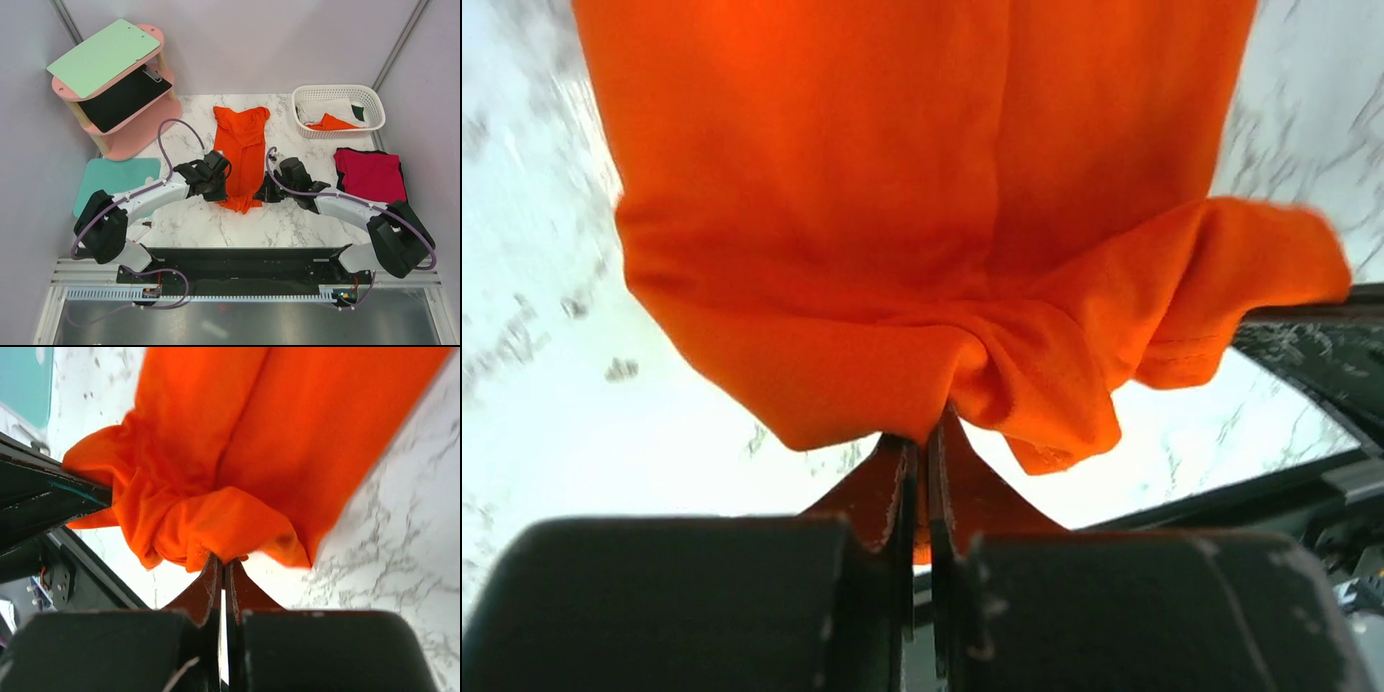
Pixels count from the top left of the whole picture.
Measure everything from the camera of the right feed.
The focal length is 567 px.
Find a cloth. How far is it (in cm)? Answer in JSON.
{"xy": [939, 245], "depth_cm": 18.9}
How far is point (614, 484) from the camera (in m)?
0.208
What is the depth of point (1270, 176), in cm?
22.8
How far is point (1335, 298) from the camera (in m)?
0.150
